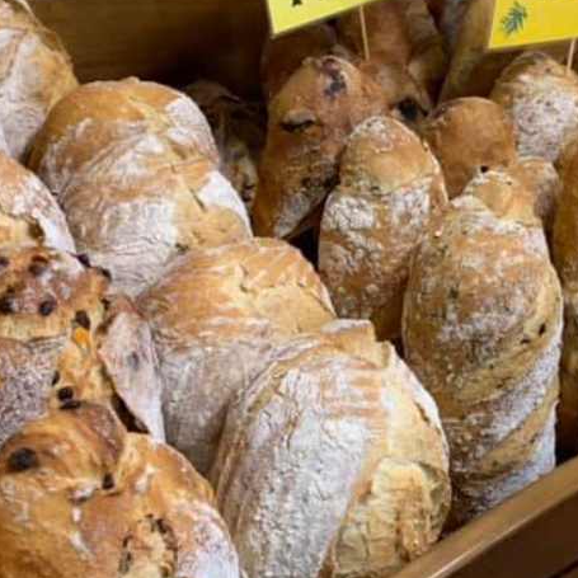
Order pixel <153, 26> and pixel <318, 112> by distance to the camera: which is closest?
pixel <318, 112>
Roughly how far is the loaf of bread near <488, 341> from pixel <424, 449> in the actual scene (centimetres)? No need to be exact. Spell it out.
eleven centimetres
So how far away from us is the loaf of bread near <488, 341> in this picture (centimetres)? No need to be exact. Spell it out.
one hundred twenty-five centimetres
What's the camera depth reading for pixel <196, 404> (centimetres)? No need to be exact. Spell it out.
one hundred twenty centimetres
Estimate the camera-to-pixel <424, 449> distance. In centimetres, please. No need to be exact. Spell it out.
one hundred sixteen centimetres
